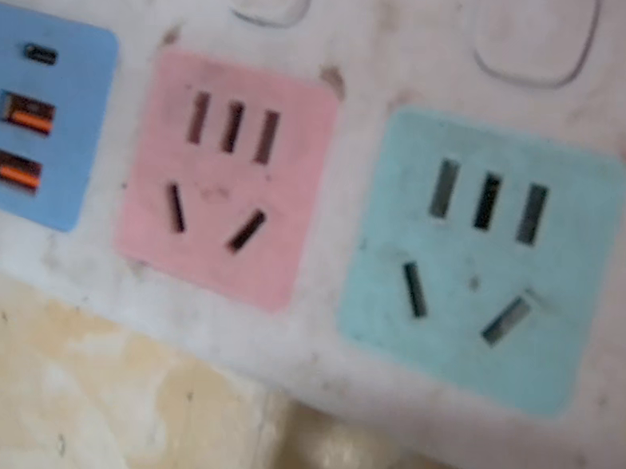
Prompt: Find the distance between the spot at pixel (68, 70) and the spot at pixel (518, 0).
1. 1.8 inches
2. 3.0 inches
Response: 2

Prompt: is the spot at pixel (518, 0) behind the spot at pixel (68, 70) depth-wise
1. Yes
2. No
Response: 2

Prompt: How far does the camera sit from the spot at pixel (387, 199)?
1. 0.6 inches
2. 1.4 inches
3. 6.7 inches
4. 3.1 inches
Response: 4

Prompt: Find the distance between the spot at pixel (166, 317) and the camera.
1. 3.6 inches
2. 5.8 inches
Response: 1

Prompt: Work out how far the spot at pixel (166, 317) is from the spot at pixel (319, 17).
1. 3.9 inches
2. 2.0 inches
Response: 2

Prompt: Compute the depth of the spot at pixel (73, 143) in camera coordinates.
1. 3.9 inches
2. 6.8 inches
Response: 1

